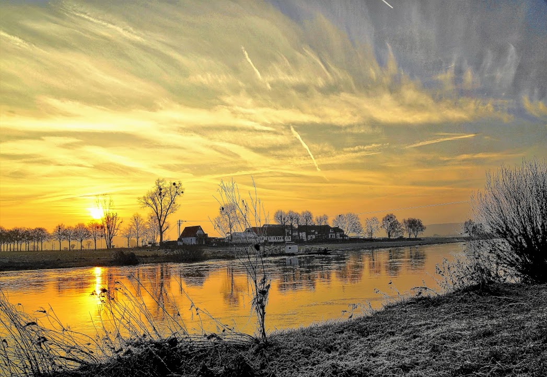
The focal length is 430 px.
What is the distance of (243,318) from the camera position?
42.4 ft

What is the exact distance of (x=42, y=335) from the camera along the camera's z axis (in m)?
7.58

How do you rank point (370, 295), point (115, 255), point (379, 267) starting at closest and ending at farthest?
point (370, 295)
point (379, 267)
point (115, 255)

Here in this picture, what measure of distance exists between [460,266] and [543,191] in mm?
3196

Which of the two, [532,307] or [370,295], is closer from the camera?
[532,307]

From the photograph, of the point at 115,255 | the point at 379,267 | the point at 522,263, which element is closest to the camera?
the point at 522,263

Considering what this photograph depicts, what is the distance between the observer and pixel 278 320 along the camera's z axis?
12.3 meters

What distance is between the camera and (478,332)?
627 cm

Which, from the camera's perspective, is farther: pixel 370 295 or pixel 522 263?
pixel 370 295

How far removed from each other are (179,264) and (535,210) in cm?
3838

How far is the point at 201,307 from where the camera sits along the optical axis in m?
15.9

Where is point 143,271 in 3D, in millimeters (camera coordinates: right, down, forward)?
(-10738, 6884, 35906)

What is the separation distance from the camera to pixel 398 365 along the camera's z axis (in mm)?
5324

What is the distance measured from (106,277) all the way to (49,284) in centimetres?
467

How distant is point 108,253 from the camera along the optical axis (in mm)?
61719

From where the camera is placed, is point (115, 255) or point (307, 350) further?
point (115, 255)

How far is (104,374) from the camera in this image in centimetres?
588

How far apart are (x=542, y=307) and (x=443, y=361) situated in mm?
3977

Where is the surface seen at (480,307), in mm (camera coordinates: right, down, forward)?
(4025, 2307, 8430)

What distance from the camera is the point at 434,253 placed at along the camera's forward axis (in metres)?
51.1

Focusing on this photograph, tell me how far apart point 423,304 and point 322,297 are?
8.07 meters

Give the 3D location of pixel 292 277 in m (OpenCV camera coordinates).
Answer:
(1.13, 5.37, 26.05)

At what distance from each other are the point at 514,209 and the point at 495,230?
87cm
